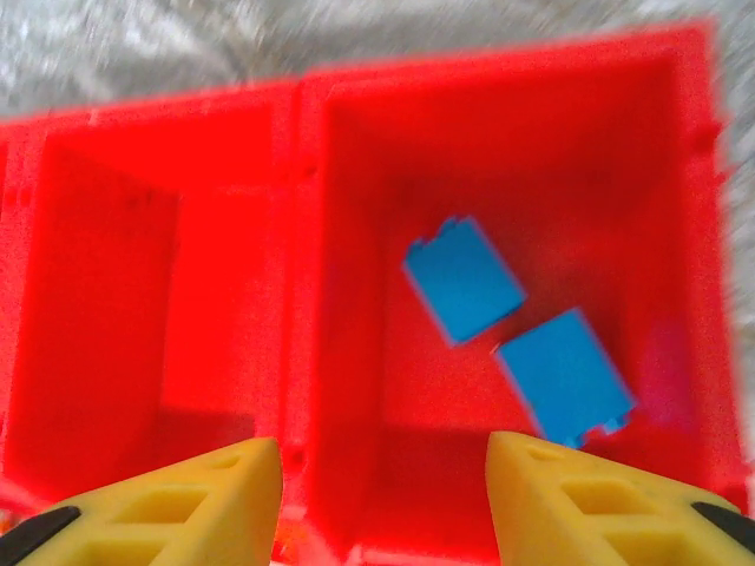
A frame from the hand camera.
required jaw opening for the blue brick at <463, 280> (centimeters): 3.2
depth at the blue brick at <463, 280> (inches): 6.9
